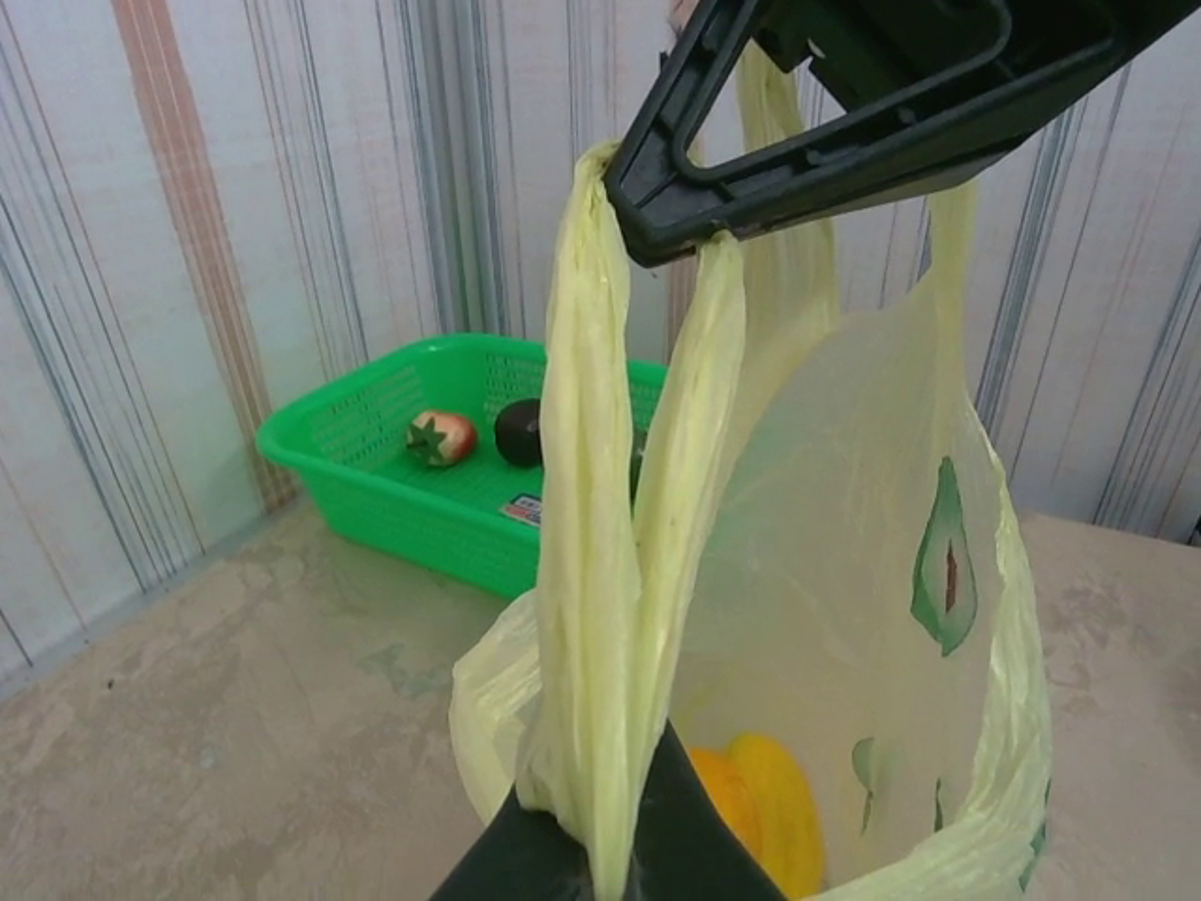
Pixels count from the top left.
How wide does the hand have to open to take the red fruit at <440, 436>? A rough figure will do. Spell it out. sixty-one millimetres
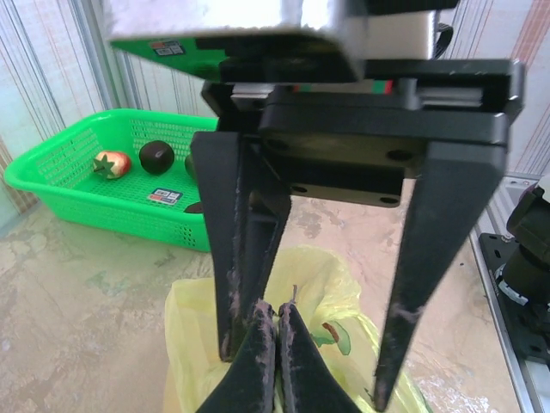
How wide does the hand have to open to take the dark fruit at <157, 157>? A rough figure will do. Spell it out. sixty-one millimetres
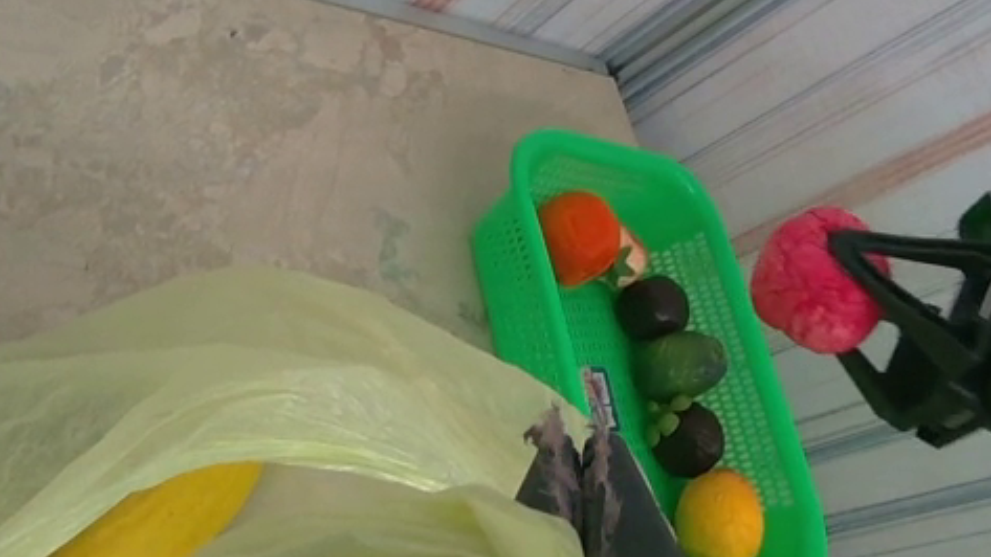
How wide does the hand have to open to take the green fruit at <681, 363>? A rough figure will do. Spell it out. fifty-one millimetres
